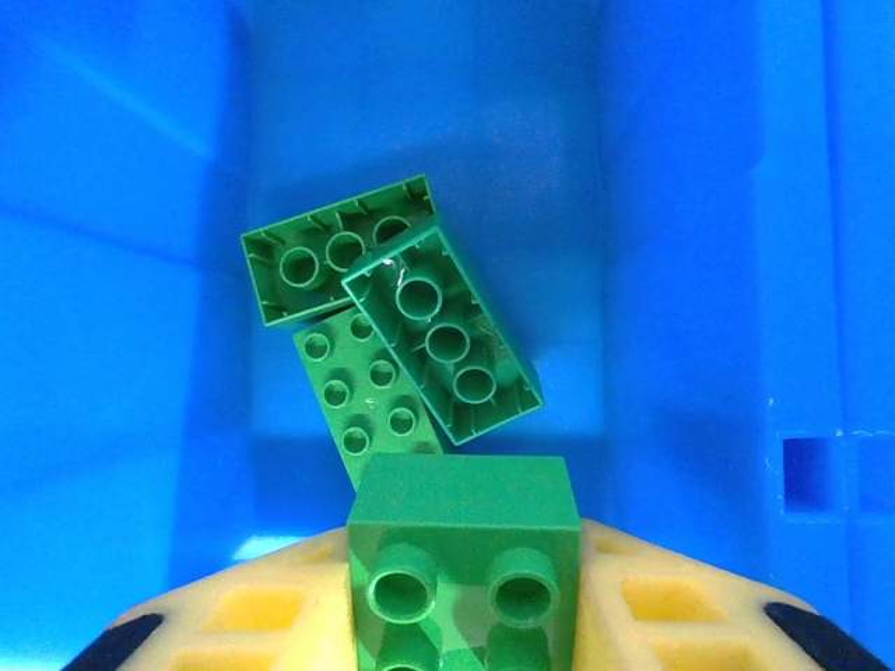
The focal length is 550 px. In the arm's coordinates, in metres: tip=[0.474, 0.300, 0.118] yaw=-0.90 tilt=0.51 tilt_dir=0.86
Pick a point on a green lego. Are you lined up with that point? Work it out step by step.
Green lego: pixel (469, 552)
Where the gripper would land: (461, 549)
Offset right in the image ≈ 0.003 m
Offset up in the image ≈ 0.005 m
Image right, in the arm's axes = (cos(yaw), sin(yaw)) = (cos(-0.90), sin(-0.90)) = (0.622, -0.783)
Image up, in the arm's axes = (-sin(yaw), cos(yaw)) = (0.783, 0.622)
Move = offset right × image right + offset up × image up = 0.003 × (0.622, -0.783) + 0.005 × (0.783, 0.622) = (0.006, 0.001) m
Target = tip + move = (0.474, 0.300) + (0.006, 0.001) = (0.480, 0.301) m
Length of the move = √(0.006² + 0.001²) = 0.006 m
Lined up (within 0.02 m)? 0.006 < 0.02, so yes
